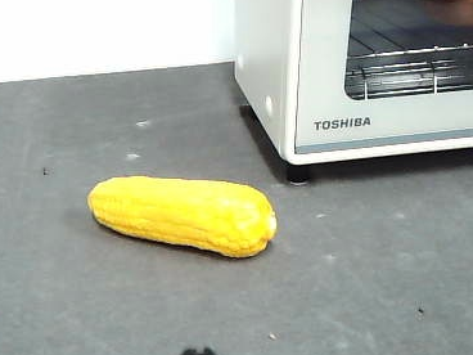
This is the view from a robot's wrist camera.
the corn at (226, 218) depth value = 35.1 cm.
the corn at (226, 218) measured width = 4.1 cm.
